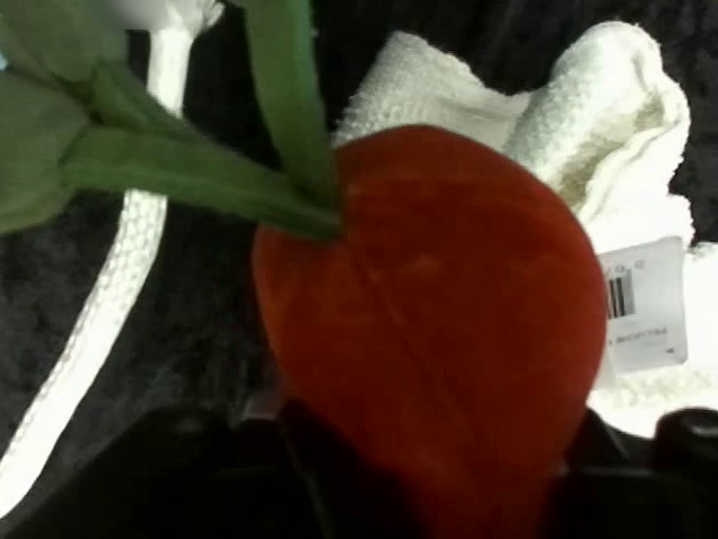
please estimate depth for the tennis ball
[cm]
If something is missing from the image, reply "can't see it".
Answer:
can't see it
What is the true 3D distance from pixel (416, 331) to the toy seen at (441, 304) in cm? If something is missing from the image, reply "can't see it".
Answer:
About 0.6 cm
